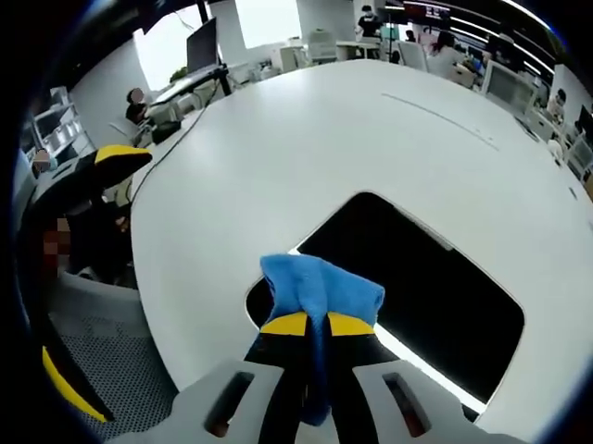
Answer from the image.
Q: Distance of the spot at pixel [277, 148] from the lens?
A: approx. 25.9 cm
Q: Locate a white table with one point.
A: [278, 157]
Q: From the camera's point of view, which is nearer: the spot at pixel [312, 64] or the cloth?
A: the cloth
